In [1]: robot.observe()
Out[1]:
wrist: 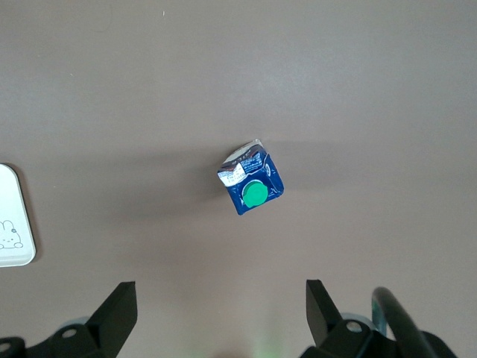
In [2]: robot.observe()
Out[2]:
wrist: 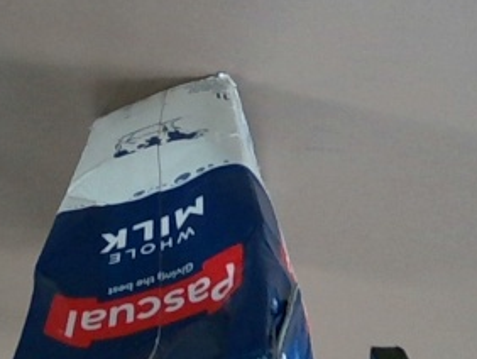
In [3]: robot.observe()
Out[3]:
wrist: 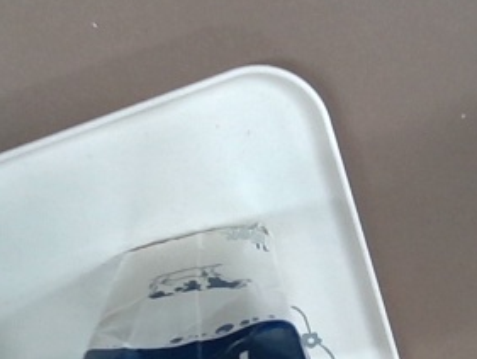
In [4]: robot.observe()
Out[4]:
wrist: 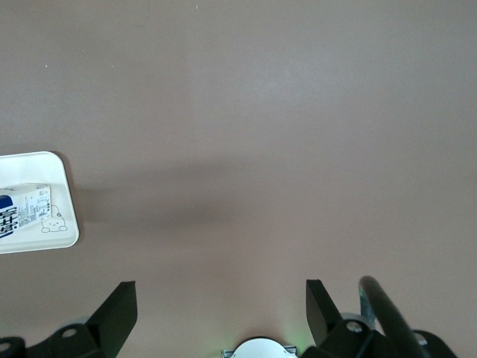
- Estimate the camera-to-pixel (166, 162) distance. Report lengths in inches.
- ~24.2 inches.
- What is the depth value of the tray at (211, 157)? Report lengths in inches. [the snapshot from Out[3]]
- ~11.9 inches.
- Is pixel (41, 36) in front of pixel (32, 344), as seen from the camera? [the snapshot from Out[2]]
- No.
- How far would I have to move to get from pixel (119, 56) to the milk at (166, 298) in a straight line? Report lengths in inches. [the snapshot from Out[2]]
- ~6.7 inches.
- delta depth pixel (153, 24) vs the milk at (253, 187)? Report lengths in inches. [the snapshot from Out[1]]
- ~5.5 inches.
